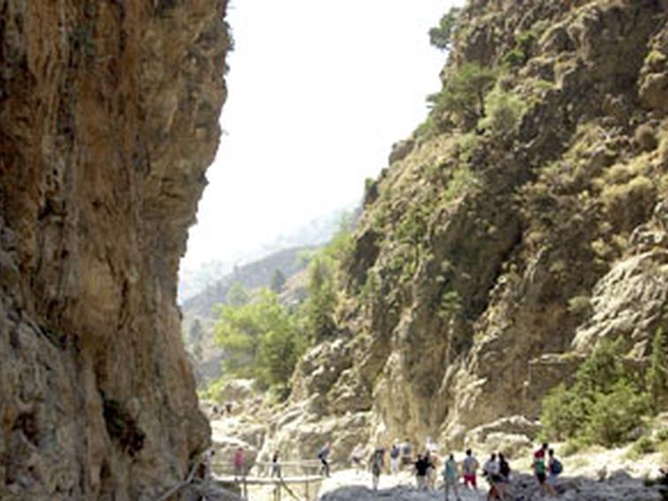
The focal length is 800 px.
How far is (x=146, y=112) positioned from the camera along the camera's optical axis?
767 inches

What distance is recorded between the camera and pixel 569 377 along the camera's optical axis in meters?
32.4

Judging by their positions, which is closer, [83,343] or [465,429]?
[83,343]

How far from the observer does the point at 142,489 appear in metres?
15.4

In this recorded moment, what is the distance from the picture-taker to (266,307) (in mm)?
76220

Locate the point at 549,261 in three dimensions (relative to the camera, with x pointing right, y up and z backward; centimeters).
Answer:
(990, -51, -3695)

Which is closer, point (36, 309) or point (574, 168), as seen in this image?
point (36, 309)

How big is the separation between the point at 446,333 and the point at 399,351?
11.1ft

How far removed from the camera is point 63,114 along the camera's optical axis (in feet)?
41.2

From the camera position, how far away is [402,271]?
46731 mm

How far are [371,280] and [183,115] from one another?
2777cm

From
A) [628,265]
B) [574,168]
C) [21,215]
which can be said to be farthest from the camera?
[574,168]

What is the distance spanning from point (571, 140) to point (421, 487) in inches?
938

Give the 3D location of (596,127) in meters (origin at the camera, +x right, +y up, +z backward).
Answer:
(13.19, 6.19, -40.44)

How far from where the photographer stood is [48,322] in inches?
466

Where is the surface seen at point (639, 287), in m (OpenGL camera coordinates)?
(12.20, -1.46, -32.10)

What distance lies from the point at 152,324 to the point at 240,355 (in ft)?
203

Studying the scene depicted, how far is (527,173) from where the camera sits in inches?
1631

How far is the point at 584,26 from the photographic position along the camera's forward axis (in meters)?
44.1

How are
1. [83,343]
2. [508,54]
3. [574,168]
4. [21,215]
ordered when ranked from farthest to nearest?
1. [508,54]
2. [574,168]
3. [83,343]
4. [21,215]

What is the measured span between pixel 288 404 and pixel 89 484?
4394cm

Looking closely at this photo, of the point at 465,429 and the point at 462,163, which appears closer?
the point at 465,429

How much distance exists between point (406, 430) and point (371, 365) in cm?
693
